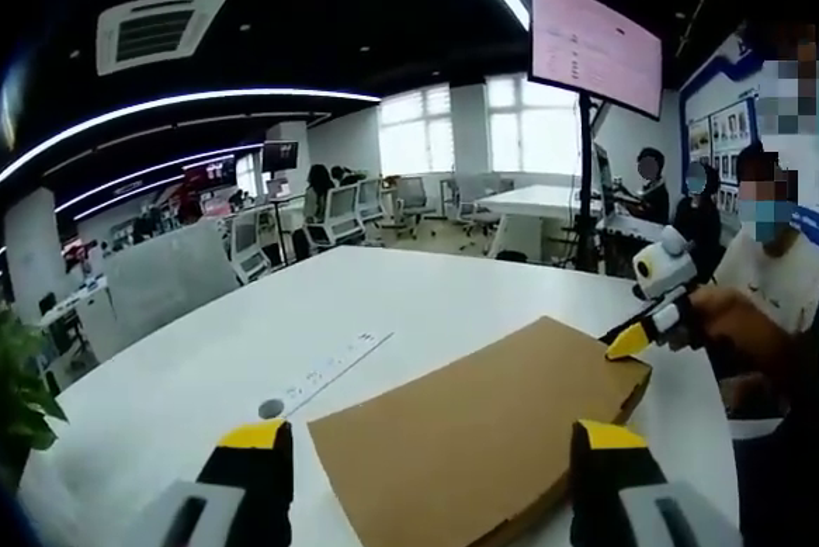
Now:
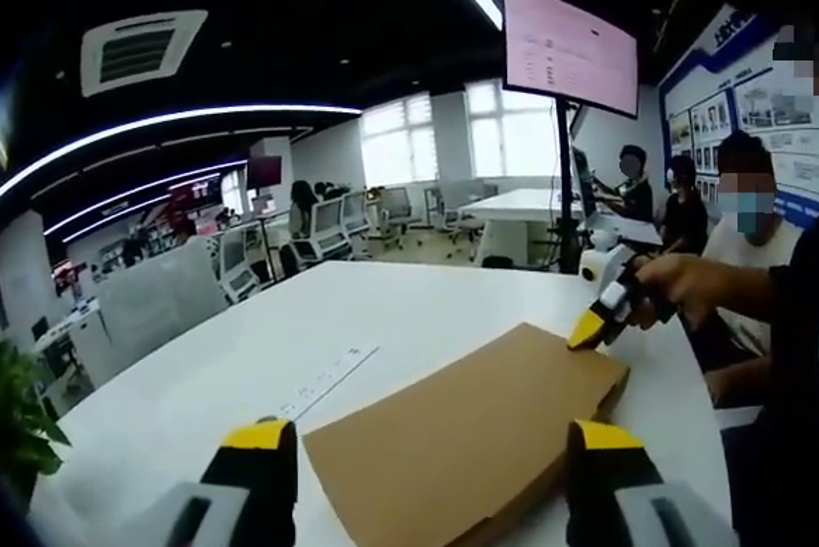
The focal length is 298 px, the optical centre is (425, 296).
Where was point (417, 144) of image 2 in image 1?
[435, 135]
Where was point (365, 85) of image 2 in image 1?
[385, 73]
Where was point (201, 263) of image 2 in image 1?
[212, 244]
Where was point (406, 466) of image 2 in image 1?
[418, 461]
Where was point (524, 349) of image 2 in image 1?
[544, 344]
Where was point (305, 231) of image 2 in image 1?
[319, 216]
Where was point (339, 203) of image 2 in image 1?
[354, 189]
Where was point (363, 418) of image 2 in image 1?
[373, 407]
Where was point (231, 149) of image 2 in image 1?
[247, 132]
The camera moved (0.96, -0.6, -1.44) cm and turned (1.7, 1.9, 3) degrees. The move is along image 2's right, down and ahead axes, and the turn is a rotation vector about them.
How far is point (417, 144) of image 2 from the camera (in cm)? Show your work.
Same point in image 1: (435, 135)
Lens distortion: too large to triangulate
Estimated depth ≈ 489.9 cm
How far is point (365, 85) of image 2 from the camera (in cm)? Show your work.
Same point in image 1: (385, 73)
Lens distortion: too large to triangulate
Estimated depth ≈ 389.4 cm
